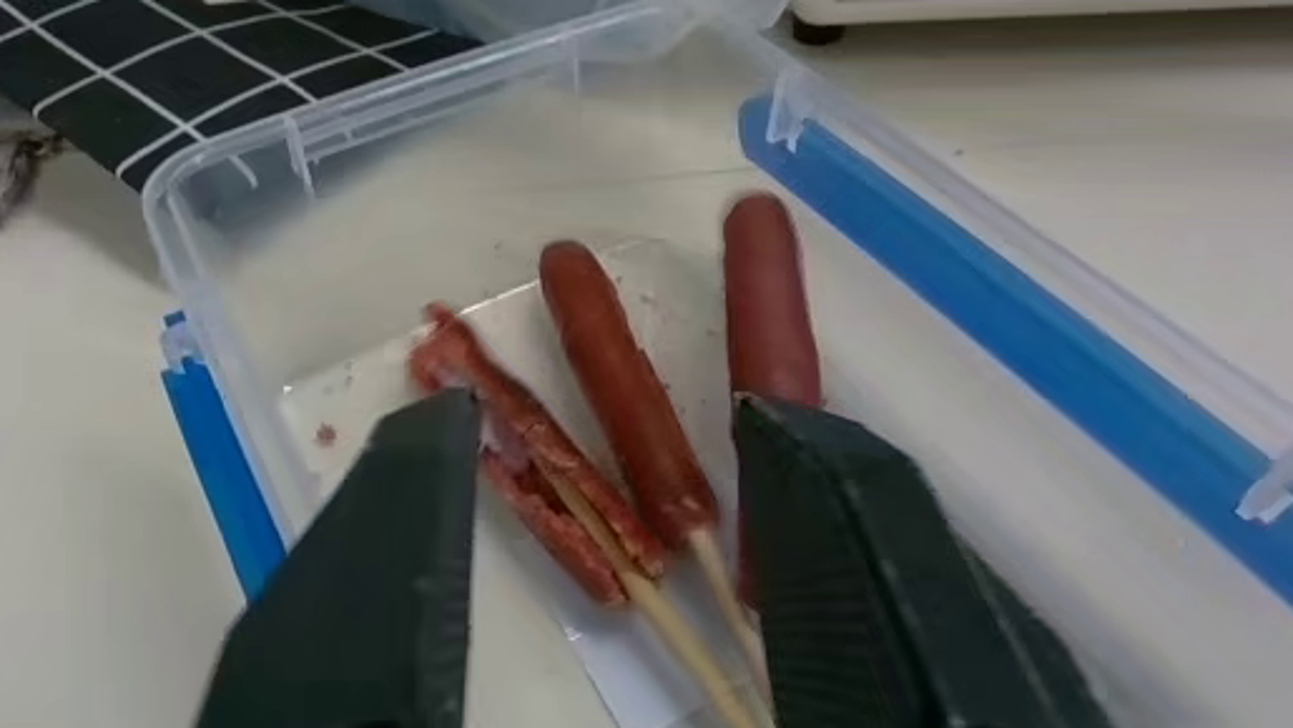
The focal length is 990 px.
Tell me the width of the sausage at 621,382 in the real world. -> around 15 millimeters
